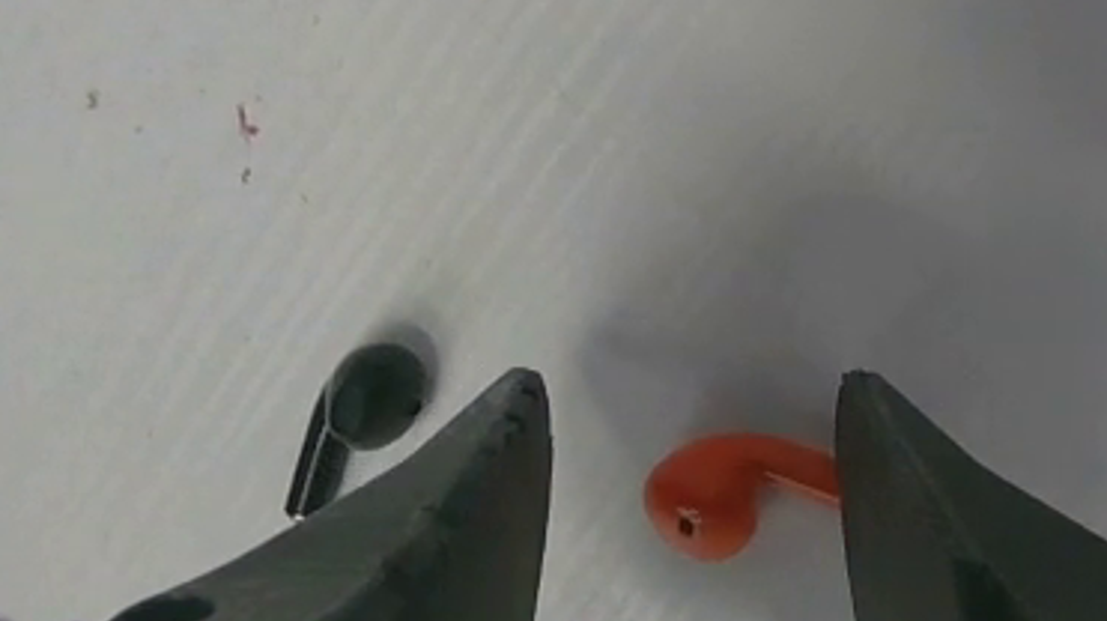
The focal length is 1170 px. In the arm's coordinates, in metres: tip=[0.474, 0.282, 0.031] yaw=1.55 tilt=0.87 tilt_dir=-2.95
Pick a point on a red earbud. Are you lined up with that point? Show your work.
Red earbud: pixel (705, 488)
Spot straight below the gripper: (713, 382)
Offset right in the picture ~ 0.001 m
Offset up in the picture ~ -0.013 m
Picture right, in the arm's axes = (cos(yaw), sin(yaw)) = (cos(1.55), sin(1.55)) = (0.021, 1.000)
Picture up, in the arm's axes = (-sin(yaw), cos(yaw)) = (-1.000, 0.021)
Move = offset right * picture right + offset up * picture up = 0.001 * (0.021, 1.000) + (-0.013) * (-1.000, 0.021) = (0.013, 0.001) m
New position = tip + move = (0.474, 0.282) + (0.013, 0.001) = (0.487, 0.283) m
Length of the move = sqrt(0.013**2 + 0.001**2) = 0.013 m
Lined up (within 0.02 m)? 0.013 < 0.02, so yes
